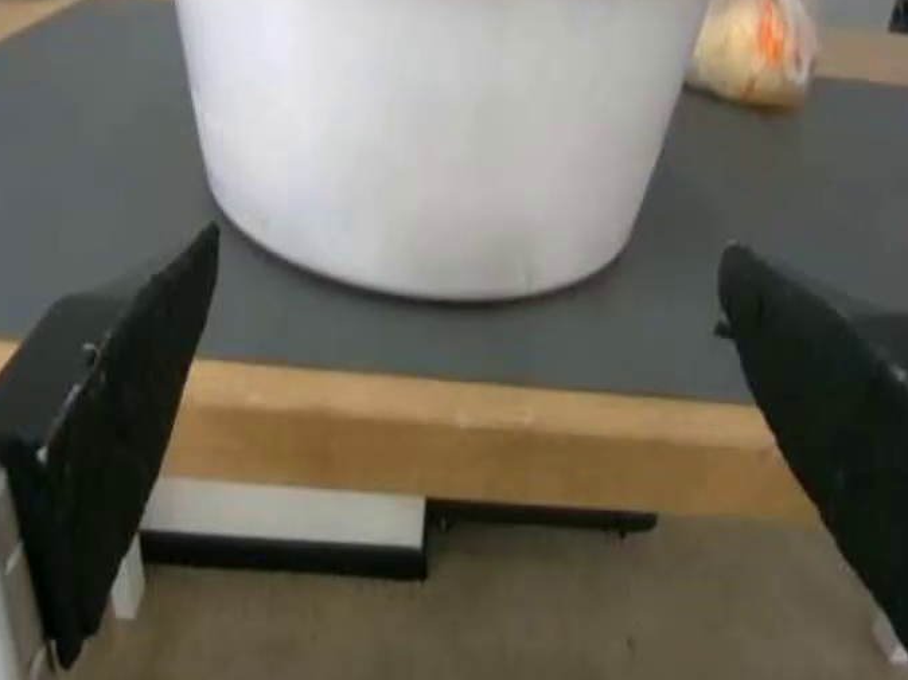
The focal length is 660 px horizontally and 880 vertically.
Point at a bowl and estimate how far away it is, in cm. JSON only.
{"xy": [432, 88], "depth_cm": 18.2}
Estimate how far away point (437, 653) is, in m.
1.03
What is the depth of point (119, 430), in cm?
9.2
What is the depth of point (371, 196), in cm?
20.1
